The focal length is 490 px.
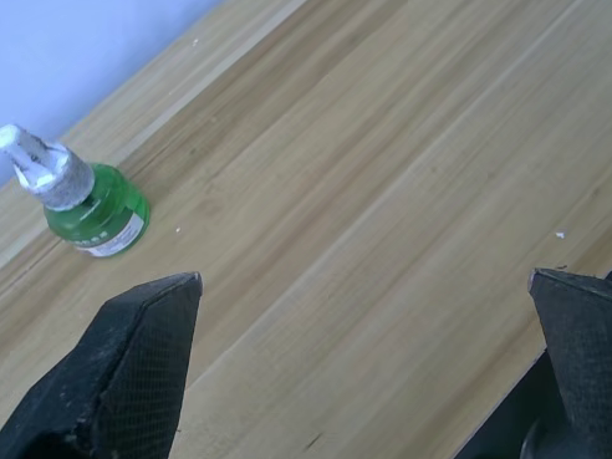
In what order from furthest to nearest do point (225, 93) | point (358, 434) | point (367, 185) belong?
1. point (225, 93)
2. point (367, 185)
3. point (358, 434)

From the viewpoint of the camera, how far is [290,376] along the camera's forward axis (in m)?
0.23

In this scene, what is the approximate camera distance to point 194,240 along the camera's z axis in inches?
11.16

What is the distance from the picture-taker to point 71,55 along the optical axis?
331 mm

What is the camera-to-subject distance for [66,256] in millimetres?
304

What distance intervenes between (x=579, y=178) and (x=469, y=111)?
71 mm

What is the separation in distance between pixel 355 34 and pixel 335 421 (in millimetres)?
247

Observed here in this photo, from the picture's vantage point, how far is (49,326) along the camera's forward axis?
0.931 ft

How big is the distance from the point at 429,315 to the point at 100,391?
0.19 meters

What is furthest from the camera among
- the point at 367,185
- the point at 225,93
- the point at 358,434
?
the point at 225,93

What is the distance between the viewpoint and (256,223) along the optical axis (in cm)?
27.8

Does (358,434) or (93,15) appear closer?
(358,434)

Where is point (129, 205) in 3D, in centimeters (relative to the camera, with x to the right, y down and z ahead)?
(-9.5, -1.3, 26.7)

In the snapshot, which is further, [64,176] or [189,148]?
[189,148]

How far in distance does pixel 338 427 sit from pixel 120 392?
16.8cm

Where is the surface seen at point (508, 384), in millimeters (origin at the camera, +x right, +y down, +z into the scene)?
(87, 67, 203)

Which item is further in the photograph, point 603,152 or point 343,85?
point 343,85

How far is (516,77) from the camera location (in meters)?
0.28

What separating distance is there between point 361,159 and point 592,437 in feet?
0.71

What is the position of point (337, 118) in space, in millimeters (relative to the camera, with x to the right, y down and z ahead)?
(19, -67, 299)

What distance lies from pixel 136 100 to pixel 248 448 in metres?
0.26

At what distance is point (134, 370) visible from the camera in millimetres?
68

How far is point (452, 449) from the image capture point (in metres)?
0.20
